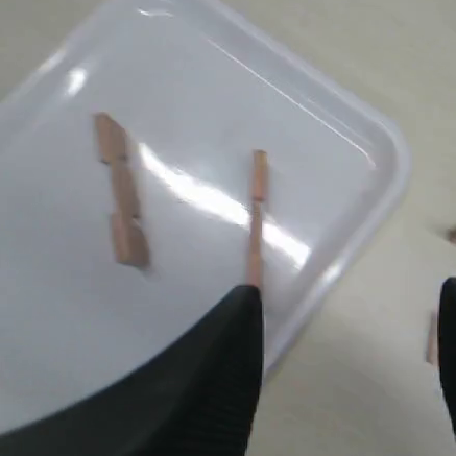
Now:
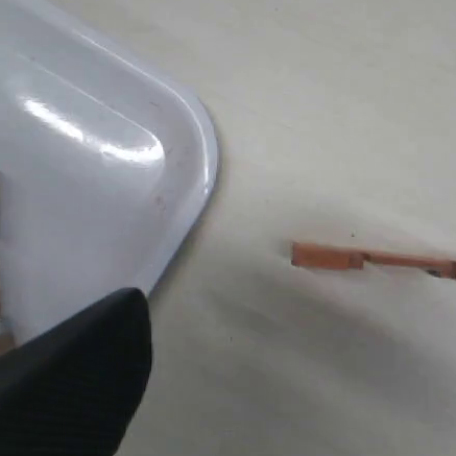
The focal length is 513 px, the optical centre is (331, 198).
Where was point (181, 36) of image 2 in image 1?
[384, 90]
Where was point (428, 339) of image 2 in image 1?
out of view
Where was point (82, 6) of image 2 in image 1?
[326, 69]
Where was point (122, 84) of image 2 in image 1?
[349, 117]
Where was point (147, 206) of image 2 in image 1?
[359, 194]
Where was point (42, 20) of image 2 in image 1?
[305, 75]
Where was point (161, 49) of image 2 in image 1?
[372, 98]
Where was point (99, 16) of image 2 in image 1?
[336, 75]
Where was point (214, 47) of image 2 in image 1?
[405, 99]
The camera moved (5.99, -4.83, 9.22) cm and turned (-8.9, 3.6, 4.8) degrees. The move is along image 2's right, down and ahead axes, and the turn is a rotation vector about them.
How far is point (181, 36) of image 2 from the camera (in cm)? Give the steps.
Match in image 1: (384, 90)
Lens distortion: small
With the camera's turn undone = (384, 90) rotated by (8.9, -3.6, -4.8) degrees = (340, 1)
Disparity in x = 340 - 181 = 159 px
Pixels from centre = 340 - 331 = 9 px
Depth = (focal length * move right - pixels from centre * move ahead) / disparity = (513 * 5.99 - 9 * 9.22) / 159 = (3072.87 - 82.98) / 159 = 2989.89 / 159 = 18.8 cm
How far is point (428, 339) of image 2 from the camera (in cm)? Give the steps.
Match in image 1: out of view, so can't triangulate
Estimated depth ≈ 18.8 cm
